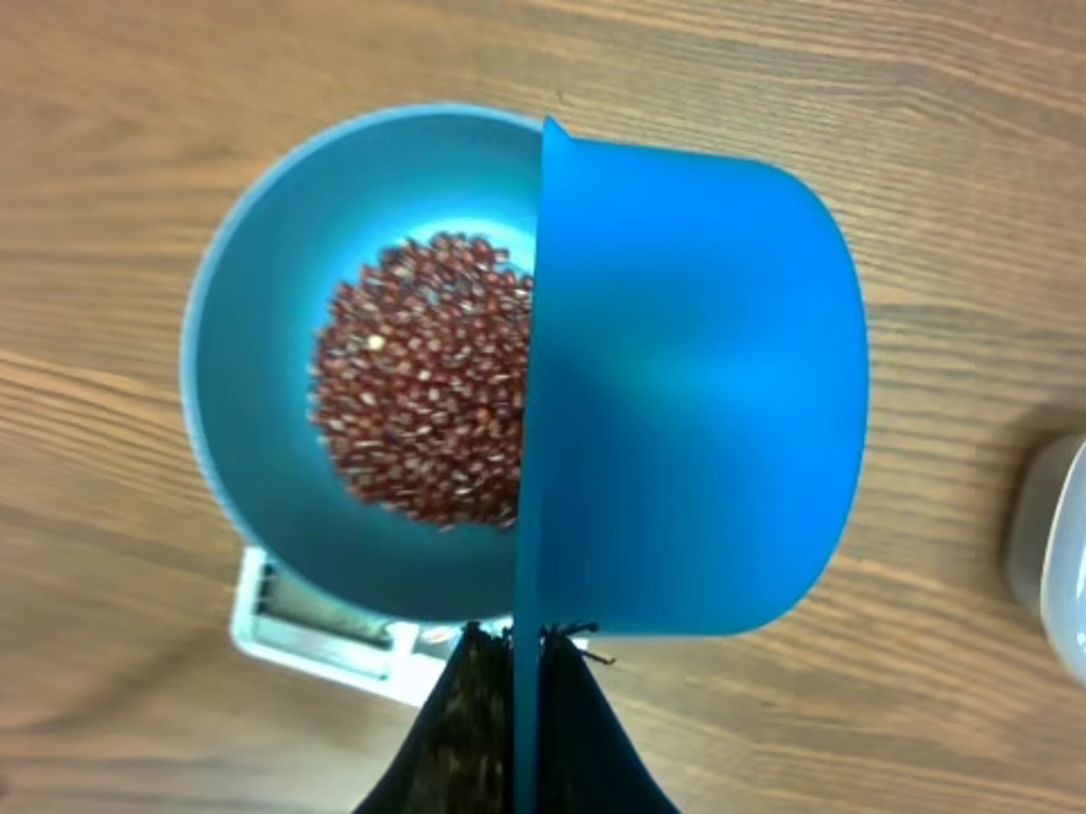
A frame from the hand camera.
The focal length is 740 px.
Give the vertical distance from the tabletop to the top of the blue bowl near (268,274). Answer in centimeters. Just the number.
10.1
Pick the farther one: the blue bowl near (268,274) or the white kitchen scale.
white kitchen scale
